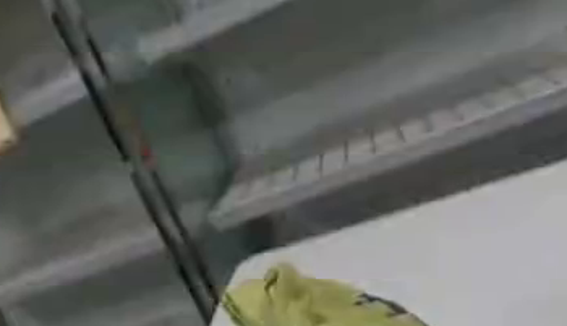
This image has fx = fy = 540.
The range from the camera to the spot at (196, 143) is 127 cm.
A string stretched from the spot at (279, 161) to the spot at (167, 133) would measure 29 cm.
The z-distance from the camera to the spot at (279, 161) is 128 cm.
Looking through the camera, the spot at (522, 96) is about 102 cm away.
The 3D distance between the spot at (522, 96) and the spot at (428, 122) comes to 18 cm.
